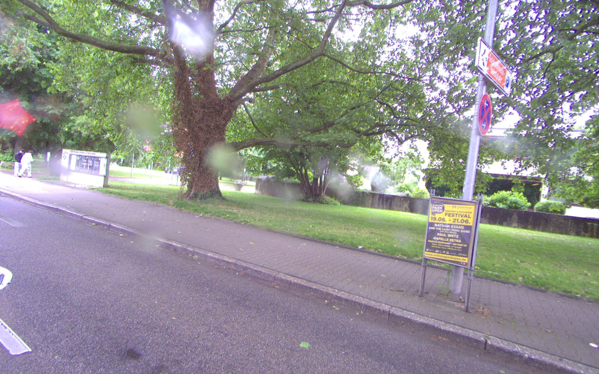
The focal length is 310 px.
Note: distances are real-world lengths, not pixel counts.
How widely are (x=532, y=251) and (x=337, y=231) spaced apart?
6793mm

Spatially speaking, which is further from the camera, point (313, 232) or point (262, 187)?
point (262, 187)

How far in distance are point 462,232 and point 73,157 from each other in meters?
20.9

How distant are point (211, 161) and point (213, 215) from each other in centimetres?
378

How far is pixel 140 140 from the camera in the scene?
2149 cm

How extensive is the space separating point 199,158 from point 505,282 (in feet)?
37.7

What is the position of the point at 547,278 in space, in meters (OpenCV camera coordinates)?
(5.01, 1.63, 6.24)

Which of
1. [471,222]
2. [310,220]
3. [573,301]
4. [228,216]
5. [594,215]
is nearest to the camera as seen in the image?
[471,222]

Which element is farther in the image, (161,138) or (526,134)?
(161,138)

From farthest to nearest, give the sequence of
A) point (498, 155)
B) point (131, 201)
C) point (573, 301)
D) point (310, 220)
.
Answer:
1. point (498, 155)
2. point (131, 201)
3. point (310, 220)
4. point (573, 301)

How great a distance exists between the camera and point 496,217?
22464 millimetres

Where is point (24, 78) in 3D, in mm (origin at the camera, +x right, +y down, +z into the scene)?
(-22934, -9326, 25523)

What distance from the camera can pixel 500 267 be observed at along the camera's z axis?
6.82 meters

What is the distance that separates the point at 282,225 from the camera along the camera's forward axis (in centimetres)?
958

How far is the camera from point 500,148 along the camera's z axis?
475 inches

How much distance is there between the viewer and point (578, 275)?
6772mm

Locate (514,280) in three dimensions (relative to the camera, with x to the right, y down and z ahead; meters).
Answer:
(4.25, 1.63, 6.11)

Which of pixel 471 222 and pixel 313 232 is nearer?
pixel 471 222

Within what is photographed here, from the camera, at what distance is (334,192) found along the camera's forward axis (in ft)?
89.9

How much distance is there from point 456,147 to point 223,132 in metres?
10.8

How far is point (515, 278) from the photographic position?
20.3 ft

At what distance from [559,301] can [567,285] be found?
0.87m

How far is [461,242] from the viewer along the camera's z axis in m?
4.42
